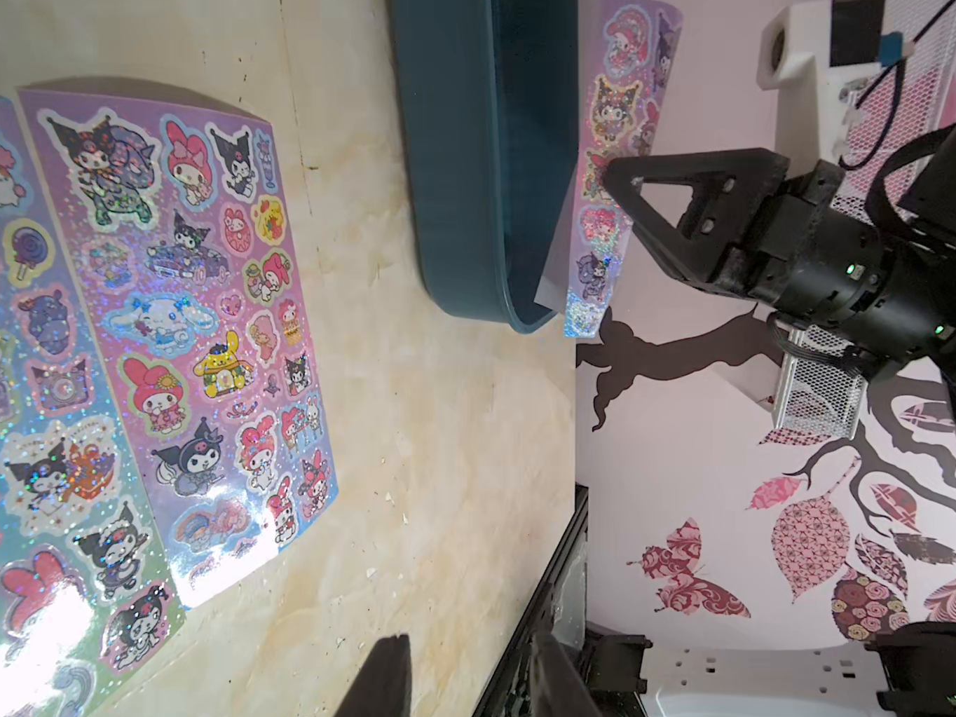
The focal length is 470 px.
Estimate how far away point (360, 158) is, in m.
0.246
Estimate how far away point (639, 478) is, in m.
0.772
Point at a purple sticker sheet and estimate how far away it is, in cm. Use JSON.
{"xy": [164, 186], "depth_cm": 15.6}
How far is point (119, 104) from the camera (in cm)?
14.4
